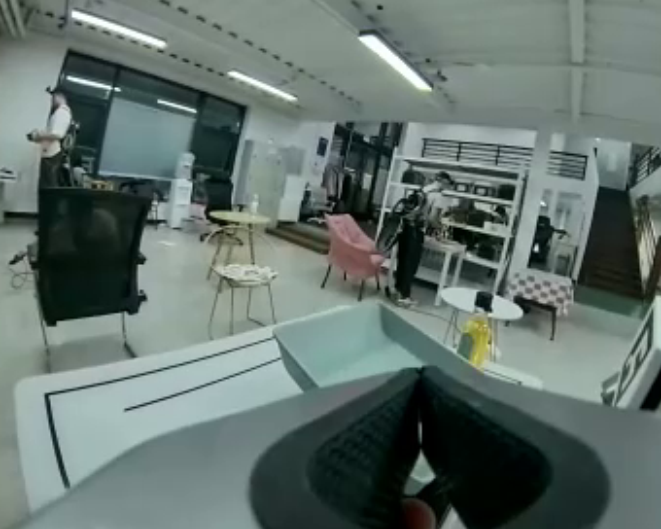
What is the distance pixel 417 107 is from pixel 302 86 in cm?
189.1

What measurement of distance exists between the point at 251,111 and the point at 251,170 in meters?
0.967

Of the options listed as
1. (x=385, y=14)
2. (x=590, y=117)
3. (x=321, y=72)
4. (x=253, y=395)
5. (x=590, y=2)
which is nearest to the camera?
(x=253, y=395)

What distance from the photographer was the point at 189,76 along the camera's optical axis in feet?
13.835

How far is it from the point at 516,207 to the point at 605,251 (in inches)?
61.93

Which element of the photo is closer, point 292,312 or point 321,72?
point 292,312

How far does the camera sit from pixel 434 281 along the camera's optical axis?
3.695 metres

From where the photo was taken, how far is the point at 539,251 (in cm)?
339.6

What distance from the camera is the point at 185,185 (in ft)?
15.783

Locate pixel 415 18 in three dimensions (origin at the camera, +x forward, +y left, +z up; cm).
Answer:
(205.1, -64.7, 223.8)

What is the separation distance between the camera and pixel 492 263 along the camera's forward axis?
3228 millimetres

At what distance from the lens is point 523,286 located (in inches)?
106.09

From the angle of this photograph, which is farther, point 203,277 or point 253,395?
point 203,277

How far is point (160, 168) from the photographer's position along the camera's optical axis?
15.447 feet

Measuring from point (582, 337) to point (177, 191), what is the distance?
20.023ft

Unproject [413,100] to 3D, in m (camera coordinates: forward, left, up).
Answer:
(3.928, -1.169, 2.518)

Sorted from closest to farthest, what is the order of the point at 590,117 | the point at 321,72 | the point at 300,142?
the point at 590,117
the point at 321,72
the point at 300,142

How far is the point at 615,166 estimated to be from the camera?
2.698m

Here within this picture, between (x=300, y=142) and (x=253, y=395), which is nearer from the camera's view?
(x=253, y=395)

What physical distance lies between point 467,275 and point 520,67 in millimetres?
2738

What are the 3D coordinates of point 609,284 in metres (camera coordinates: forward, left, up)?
(2.865, -3.710, -0.408)

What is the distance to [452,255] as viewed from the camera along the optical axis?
3.512 meters

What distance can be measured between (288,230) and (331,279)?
6.767 ft
